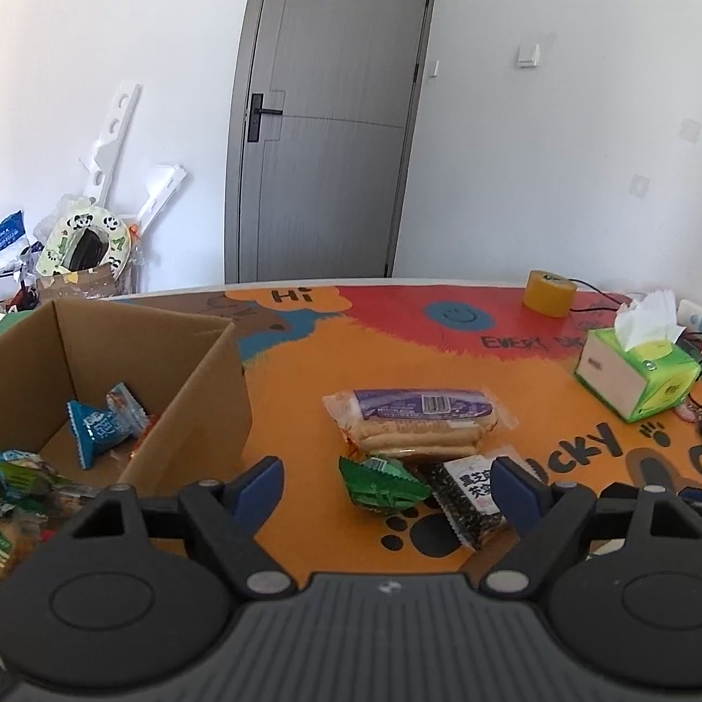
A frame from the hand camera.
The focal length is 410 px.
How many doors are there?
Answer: There is one door.
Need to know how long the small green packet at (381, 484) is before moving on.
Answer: About 4.7 cm.
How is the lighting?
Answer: Bright and even.
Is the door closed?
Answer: Yes, the door is closed.
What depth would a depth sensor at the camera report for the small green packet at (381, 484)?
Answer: About 21.8 cm.
